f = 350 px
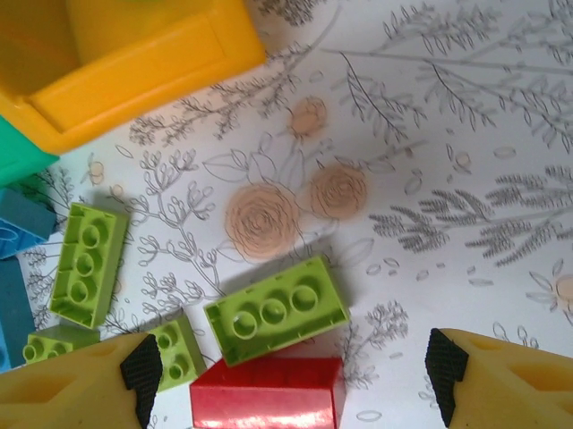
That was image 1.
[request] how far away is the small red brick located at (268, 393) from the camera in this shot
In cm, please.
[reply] 14.2 cm
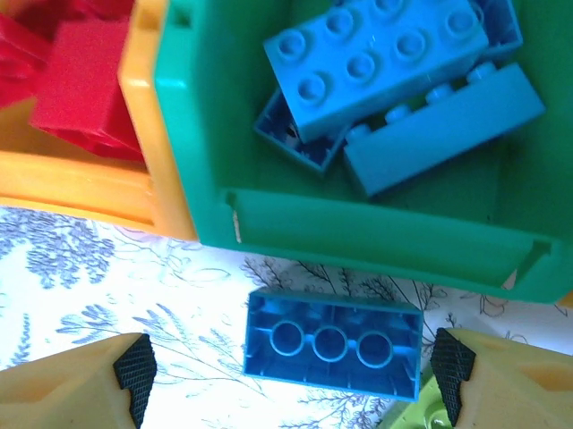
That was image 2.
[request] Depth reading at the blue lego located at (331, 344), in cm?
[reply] 12.5 cm
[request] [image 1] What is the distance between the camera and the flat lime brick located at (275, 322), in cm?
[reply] 16.3 cm
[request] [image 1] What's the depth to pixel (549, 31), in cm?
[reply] 14.5 cm
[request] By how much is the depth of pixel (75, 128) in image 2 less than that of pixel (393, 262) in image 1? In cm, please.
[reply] 4.9 cm
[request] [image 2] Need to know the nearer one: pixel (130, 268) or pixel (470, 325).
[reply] pixel (470, 325)
